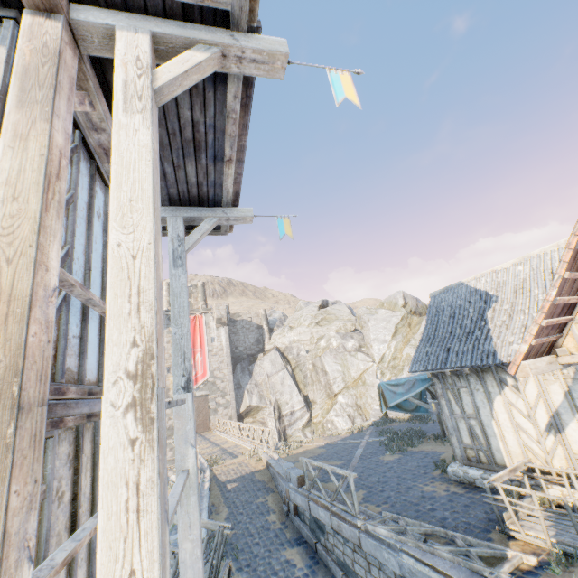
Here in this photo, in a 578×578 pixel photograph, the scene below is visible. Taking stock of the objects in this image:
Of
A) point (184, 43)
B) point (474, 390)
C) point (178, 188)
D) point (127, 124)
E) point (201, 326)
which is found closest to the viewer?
point (127, 124)

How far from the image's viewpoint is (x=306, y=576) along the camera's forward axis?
27.2 feet

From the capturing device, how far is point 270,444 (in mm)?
17375

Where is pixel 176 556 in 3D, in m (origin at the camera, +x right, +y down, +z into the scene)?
(-1.70, 4.04, 4.36)

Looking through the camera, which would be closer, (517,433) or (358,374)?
(517,433)

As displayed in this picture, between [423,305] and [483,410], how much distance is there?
31.0m

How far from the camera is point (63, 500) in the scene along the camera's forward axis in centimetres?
240

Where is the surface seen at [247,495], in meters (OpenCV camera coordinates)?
(-1.87, 9.17, 12.84)

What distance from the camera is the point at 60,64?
2.09 meters

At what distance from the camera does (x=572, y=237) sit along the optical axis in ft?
13.6

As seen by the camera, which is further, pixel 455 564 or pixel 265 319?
pixel 265 319

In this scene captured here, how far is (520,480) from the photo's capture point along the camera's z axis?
7.67 meters

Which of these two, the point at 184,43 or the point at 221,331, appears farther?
the point at 221,331

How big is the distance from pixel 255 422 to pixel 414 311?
2367 cm

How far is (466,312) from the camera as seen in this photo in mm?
10203

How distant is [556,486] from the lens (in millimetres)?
7000

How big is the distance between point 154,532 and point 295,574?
1011 centimetres

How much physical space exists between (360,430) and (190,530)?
17.4 meters

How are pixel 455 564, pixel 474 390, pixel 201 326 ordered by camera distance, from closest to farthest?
1. pixel 455 564
2. pixel 474 390
3. pixel 201 326

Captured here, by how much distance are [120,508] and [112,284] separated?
111 cm

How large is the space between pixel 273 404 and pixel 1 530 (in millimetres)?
36053

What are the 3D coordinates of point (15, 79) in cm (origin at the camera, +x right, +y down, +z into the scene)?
(-183, -140, 193)

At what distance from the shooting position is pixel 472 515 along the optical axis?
7113 mm
